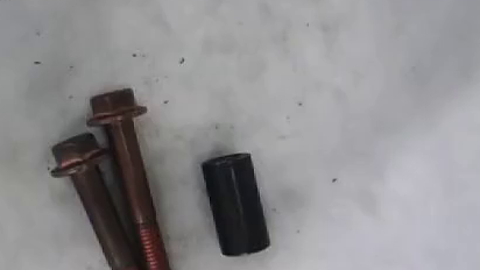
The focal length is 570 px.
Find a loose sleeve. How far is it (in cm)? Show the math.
Pixel: (235, 205)
Endpoints: (225, 156), (246, 254)
Size in the image = √((246 - 225)² + (254 - 156)²) = 100 px
Actual size ≈ 3.5 cm
Distance = focal length × actual size / size in the image = 570 × 3.5 / 100 = 19.9 cm
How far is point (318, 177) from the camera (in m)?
0.222
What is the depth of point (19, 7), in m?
0.191
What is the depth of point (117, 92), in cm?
19.1
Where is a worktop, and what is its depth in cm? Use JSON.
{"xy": [369, 57], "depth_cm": 22.7}
